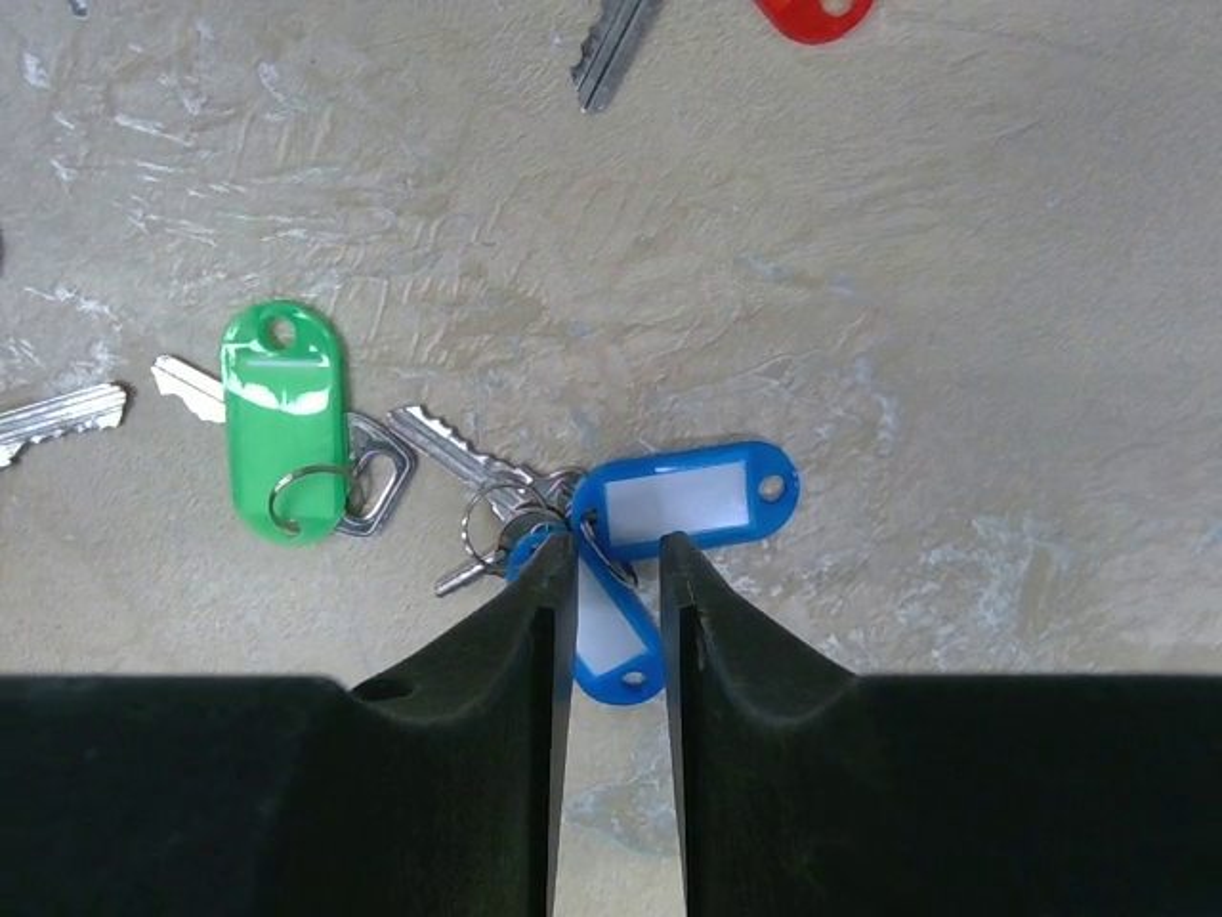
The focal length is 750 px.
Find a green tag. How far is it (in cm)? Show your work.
Location: (281, 363)
Edges: (277, 303), (293, 543)
Size in the image = √((293 - 277)² + (543 - 303)²) = 241 px
True size ≈ 4.8 cm
Depth = focal length · true size / size in the image = 750 · 4.8 / 241 = 14.9 cm
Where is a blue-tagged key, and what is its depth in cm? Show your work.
Location: (728, 495)
Edges: (571, 519), (799, 482)
Size in the image = √((799 - 571)² + (519 - 482)²) = 231 px
True size ≈ 4.9 cm
Depth = focal length · true size / size in the image = 750 · 4.9 / 231 = 15.9 cm
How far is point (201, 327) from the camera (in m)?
0.144
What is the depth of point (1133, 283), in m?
0.155
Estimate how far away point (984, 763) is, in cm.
3.2
